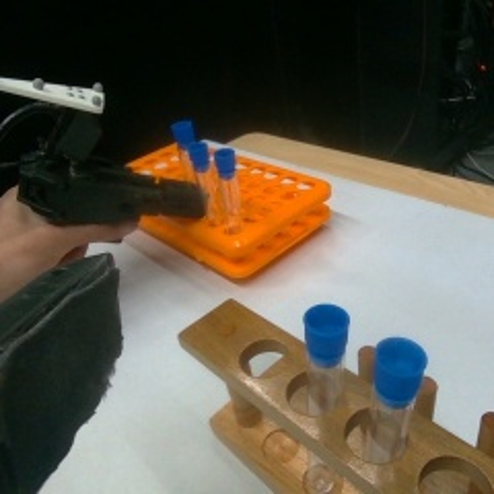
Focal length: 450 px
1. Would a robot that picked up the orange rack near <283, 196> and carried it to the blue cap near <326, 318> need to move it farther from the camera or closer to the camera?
closer
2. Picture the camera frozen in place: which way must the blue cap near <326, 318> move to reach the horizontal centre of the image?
left
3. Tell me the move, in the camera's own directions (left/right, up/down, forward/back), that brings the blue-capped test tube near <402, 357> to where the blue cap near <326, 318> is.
left 2.3 centimeters / up 0.9 centimeters / forward 2.0 centimeters
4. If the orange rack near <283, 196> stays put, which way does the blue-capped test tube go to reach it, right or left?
left
